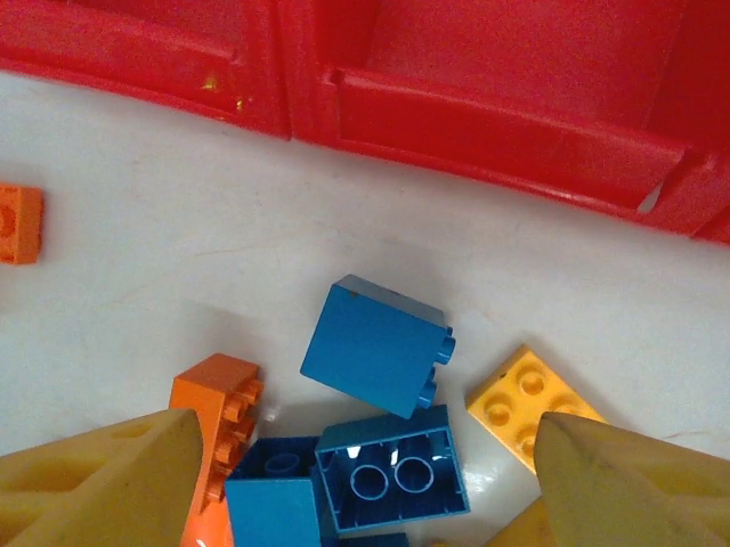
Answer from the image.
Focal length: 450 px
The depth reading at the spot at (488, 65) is 15 cm.
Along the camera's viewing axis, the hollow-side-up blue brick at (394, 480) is 16 cm out.
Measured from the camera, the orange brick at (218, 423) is 15 cm away.
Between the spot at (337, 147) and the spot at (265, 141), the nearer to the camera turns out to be the spot at (337, 147).
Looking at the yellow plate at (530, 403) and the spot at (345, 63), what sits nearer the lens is the spot at (345, 63).
